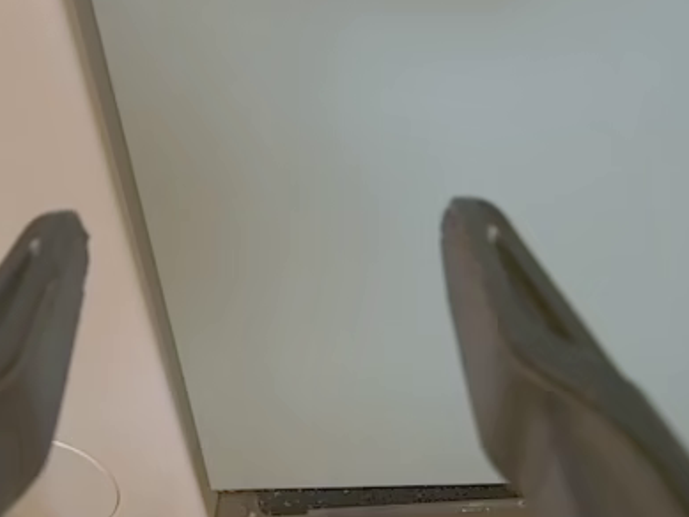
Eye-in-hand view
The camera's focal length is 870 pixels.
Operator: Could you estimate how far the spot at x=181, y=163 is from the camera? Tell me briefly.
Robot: About 17.0 inches from the camera.
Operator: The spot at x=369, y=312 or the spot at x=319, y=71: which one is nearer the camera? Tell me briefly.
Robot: The spot at x=319, y=71 is nearer the lens.
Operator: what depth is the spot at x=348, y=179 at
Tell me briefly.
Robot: I'd say 17.3 inches.
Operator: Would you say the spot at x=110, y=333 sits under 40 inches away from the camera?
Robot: Yes.
